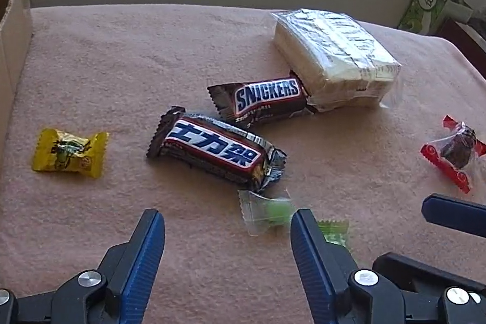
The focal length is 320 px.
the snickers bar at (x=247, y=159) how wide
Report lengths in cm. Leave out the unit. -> 3.1
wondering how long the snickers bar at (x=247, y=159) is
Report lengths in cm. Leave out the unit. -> 8.2
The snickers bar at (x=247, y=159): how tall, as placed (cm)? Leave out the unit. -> 1.8
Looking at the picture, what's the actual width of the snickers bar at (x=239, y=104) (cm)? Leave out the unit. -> 2.8
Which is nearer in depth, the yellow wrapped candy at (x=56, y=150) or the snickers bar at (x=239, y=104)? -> yellow wrapped candy
